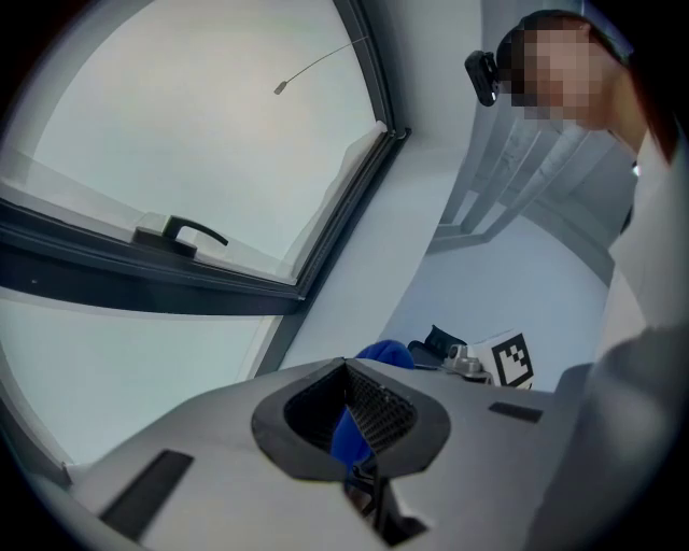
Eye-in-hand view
distant one of the surface at (x=413, y=166), the cloth near (x=382, y=353): surface at (x=413, y=166)
distant one of the surface at (x=409, y=159), the surface at (x=483, y=194): surface at (x=483, y=194)
distant one of the surface at (x=375, y=141), the surface at (x=248, y=408): surface at (x=375, y=141)
distant one of the surface at (x=296, y=391), the surface at (x=464, y=239): surface at (x=464, y=239)
range the surface at (x=248, y=408) to the cloth near (x=382, y=353) (inches): 6.0
